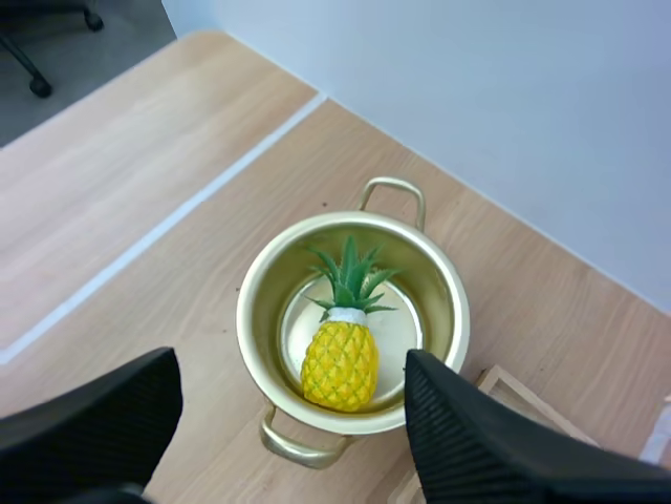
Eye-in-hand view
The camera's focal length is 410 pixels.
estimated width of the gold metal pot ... 16 centimeters
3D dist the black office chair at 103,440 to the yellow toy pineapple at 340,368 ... 21 centimeters
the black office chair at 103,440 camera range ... 8 centimeters
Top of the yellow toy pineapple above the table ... 7 centimeters
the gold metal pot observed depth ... 34 centimeters
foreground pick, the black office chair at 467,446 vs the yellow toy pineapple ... the black office chair
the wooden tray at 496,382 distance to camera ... 32 centimeters
